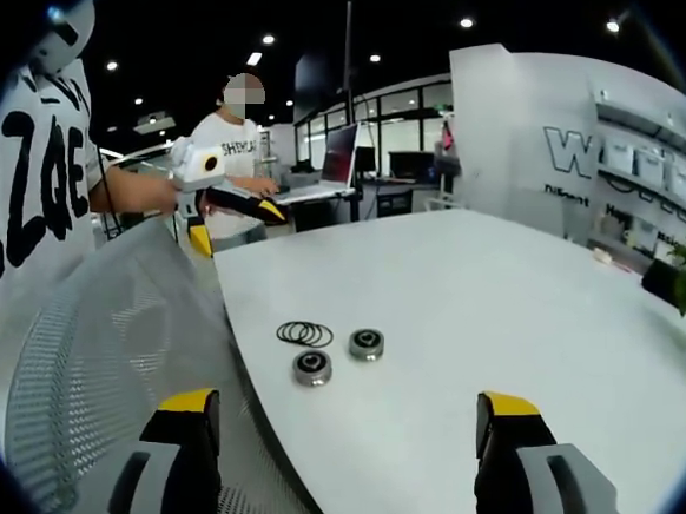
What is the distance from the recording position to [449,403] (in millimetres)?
193

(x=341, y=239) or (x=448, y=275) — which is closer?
(x=448, y=275)

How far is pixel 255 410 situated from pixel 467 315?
297 mm

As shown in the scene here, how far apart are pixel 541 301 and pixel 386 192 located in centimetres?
172.7

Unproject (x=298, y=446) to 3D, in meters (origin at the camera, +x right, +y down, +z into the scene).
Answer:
(-0.039, 0.158, 0.164)

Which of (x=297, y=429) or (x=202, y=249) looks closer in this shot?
(x=297, y=429)

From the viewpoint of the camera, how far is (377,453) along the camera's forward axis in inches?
6.11

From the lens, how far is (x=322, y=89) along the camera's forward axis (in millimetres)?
628

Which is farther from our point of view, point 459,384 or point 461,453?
point 459,384

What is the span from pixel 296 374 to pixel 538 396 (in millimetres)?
261

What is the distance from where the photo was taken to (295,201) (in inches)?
28.23

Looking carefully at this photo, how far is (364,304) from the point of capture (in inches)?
14.14

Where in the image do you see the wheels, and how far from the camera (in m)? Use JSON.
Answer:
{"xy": [368, 346], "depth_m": 0.264}

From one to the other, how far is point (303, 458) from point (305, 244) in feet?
1.623

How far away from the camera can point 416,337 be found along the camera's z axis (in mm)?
286

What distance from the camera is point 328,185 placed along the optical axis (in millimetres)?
906

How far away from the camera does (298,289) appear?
0.406 metres

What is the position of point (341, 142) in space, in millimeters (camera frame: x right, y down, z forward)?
(-8, -420, 844)
